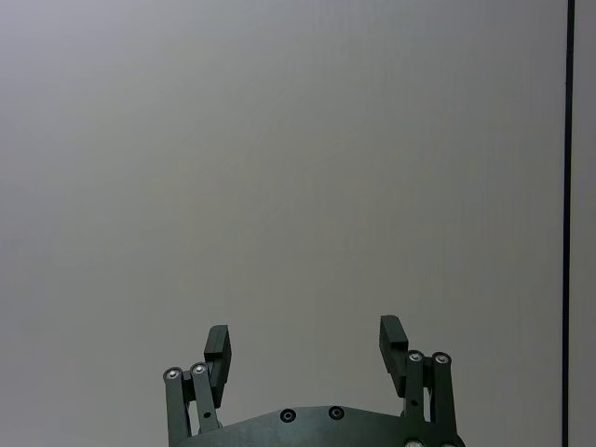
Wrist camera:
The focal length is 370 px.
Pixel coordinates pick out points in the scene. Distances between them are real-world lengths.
Input: Measure the point at 168,340 to the point at 394,88, straight line.
Output: Roughly 32.7 cm.
Input: distance from camera to the point at 394,88?
Output: That's 29.0 cm.
Input: depth check: the point at 123,324 beyond the point at 491,413? (Y/N)
Output: Y.
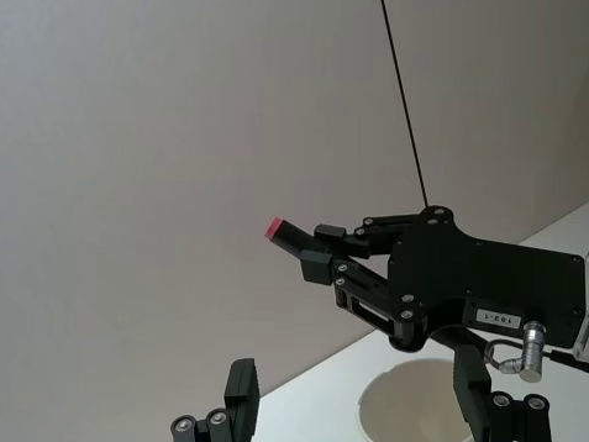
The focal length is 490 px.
Input: Measure the point at 268,343 to the point at 304,291, straight line.
Output: Roughly 6.7 cm.
Input: distance from camera to the point at 495,126?
Output: That's 60.3 cm.
Input: depth check: the point at 90,221 beyond the point at 268,343? (Y/N)
Output: N.
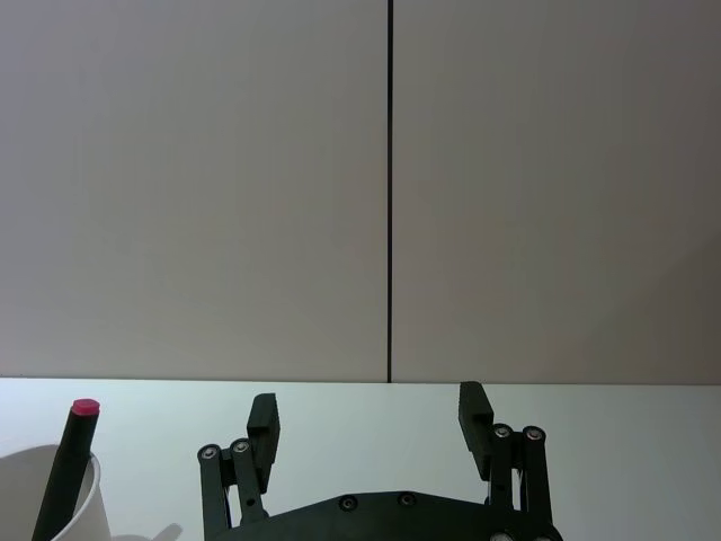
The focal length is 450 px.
Input: Measure the point at 305,264 to the point at 646,371, straight line.
Output: Roughly 37.9 cm.
Input: distance from camera to the point at 51,120?
Output: That's 38.5 cm.
Input: depth check: the point at 81,158 beyond the point at 646,371? (Y/N)
Output: N.
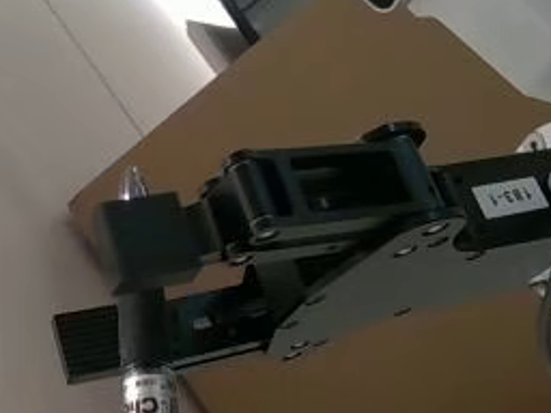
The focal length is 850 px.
Input: Measure the point at 35,117 to the point at 255,117, straight line.
Output: Roughly 32.6 cm.
Input: distance from camera to the point at 18,216?
Output: That's 94.8 cm.
Input: depth check: the point at 46,171 beyond the point at 20,26? (Y/N)
Output: N.
